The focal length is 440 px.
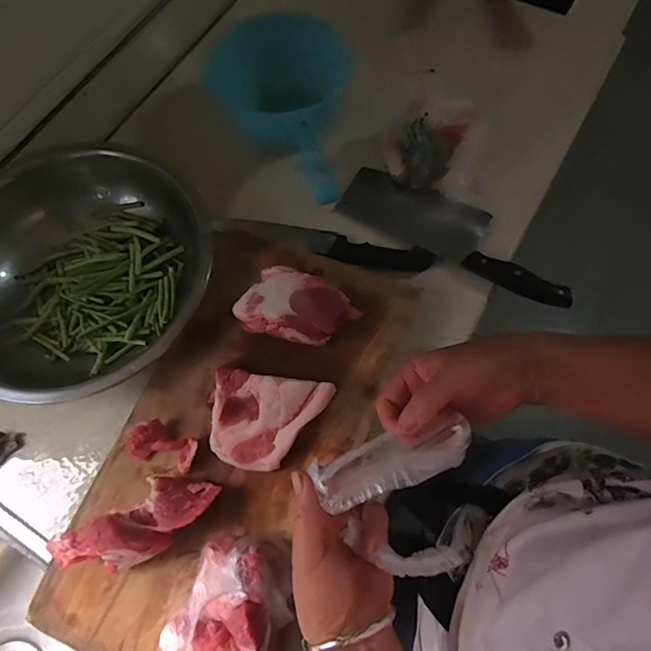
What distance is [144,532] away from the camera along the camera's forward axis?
38.0 centimetres

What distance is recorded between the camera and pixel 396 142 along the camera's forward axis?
1.887ft

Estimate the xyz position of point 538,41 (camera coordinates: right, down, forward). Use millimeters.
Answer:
(314, -417, 644)

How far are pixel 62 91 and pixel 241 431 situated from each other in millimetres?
556

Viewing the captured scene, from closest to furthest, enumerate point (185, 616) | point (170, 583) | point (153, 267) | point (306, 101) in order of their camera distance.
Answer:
1. point (185, 616)
2. point (170, 583)
3. point (153, 267)
4. point (306, 101)

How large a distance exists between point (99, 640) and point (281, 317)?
337mm

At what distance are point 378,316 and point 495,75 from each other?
43.2 cm

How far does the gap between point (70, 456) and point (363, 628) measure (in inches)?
15.13

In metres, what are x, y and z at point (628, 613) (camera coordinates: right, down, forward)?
(0.145, 0.138, 0.209)

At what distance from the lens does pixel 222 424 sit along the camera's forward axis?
426mm

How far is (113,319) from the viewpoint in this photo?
1.679 ft

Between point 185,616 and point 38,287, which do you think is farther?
point 38,287

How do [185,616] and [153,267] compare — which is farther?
[153,267]

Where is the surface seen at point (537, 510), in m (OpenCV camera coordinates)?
(0.163, 0.142, 0.336)

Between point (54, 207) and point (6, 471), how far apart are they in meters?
0.32

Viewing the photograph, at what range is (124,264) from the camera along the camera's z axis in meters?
0.53

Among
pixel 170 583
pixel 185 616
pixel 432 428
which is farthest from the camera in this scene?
pixel 170 583

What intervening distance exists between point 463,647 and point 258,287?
13.37 inches

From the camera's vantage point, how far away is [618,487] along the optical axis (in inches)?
13.06

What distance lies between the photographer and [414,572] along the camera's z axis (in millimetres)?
312

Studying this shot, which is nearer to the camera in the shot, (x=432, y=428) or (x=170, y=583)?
(x=432, y=428)

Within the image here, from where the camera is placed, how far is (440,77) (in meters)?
0.65

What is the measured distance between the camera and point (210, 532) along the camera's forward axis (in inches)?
16.62
